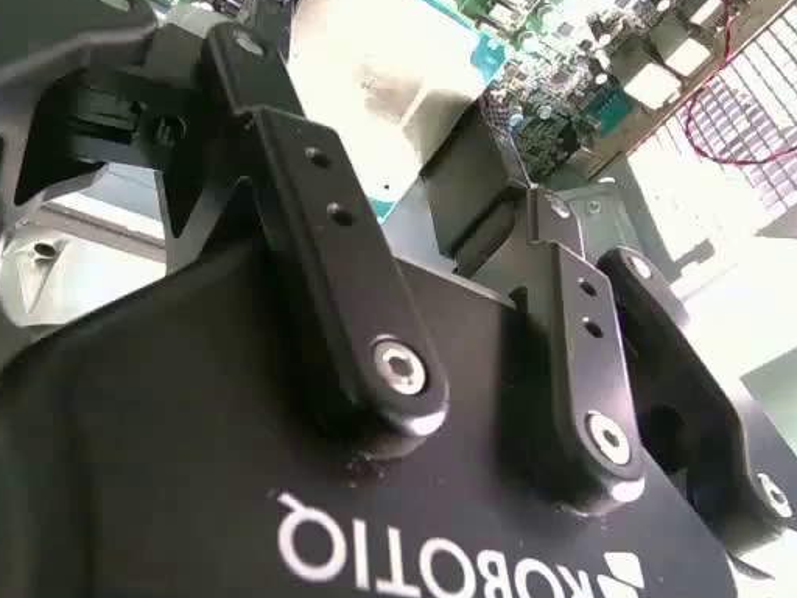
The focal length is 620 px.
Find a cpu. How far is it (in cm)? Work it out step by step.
Pixel: (383, 70)
Edge pixels: (294, 15), (447, 131)
Span in pixels = sqrt((447 - 294)^2 + (131 - 15)^2) = 192 px
True span ≈ 5.0 cm
Depth = focal length * true span / span in pixels = 620 * 5.0 / 192 = 16.1 cm
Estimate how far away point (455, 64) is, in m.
0.158
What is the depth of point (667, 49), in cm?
29.4
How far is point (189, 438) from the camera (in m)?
0.063
